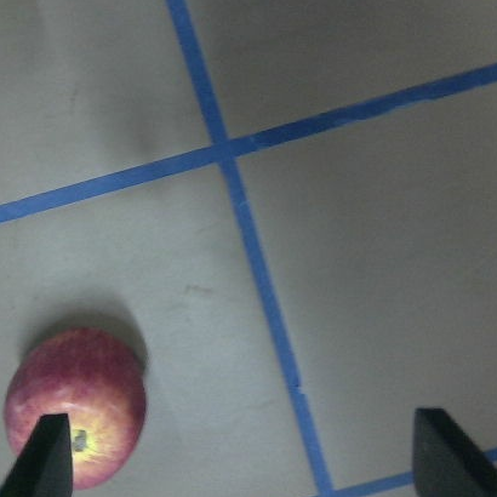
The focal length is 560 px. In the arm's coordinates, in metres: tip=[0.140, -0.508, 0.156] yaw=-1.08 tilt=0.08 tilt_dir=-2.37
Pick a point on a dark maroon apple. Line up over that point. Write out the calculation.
Dark maroon apple: at (83, 373)
Spot straight below the gripper: (211, 264)
Error right in the image ≈ -0.067 m
Error up in the image ≈ -0.039 m
Image right, in the arm's axes = (cos(yaw), sin(yaw)) = (cos(-1.08), sin(-1.08)) = (0.471, -0.882)
Image up, in the arm's axes = (-sin(yaw), cos(yaw)) = (0.882, 0.471)
Move = error right × image right + error up × image up = -0.067 × (0.471, -0.882) + (-0.039) × (0.882, 0.471) = (-0.066, 0.041) m
Target = tip + move = (0.140, -0.508) + (-0.066, 0.041) = (0.074, -0.467) m
Distance to move = √((-0.066)² + 0.041²) = 0.078 m
Lined up to begin with (within 0.02 m)? 0.078 ≥ 0.02, so no
